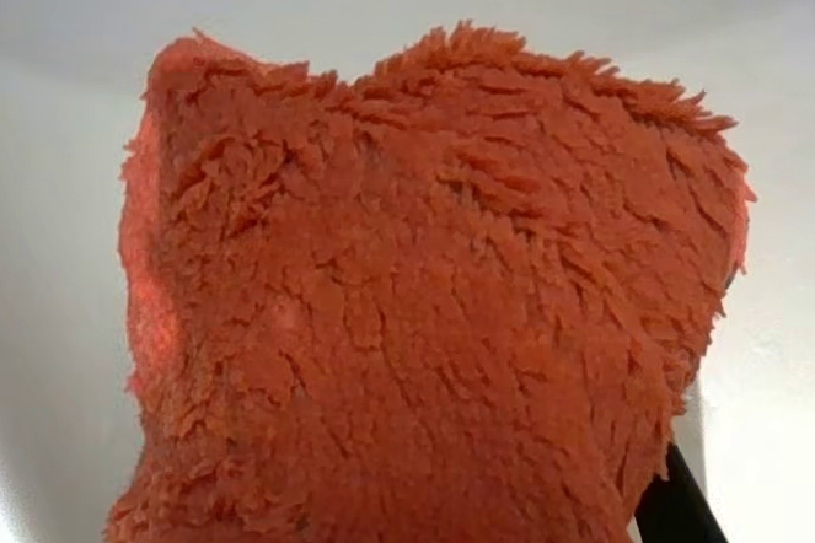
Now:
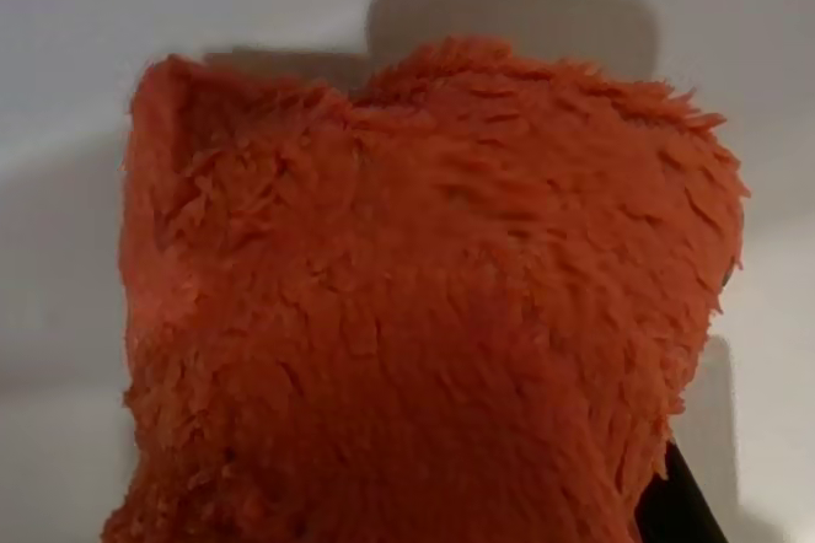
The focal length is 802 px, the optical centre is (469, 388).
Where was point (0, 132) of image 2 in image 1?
out of view
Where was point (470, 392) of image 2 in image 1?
moved
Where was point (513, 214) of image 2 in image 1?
moved
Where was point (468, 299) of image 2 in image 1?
moved
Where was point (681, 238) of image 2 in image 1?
on the gripper
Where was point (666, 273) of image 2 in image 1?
on the gripper
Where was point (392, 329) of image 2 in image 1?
moved
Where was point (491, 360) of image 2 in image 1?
moved
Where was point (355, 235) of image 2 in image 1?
moved
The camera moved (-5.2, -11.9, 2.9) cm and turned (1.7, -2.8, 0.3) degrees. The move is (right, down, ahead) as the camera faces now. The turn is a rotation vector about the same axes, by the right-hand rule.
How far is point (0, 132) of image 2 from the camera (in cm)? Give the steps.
Same point in image 1: out of view, so can't triangulate
Estimated depth ~ 12.6 cm
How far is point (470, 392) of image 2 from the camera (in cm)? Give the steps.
Same point in image 1: it moved, so can't triangulate
Estimated depth ~ 6.9 cm
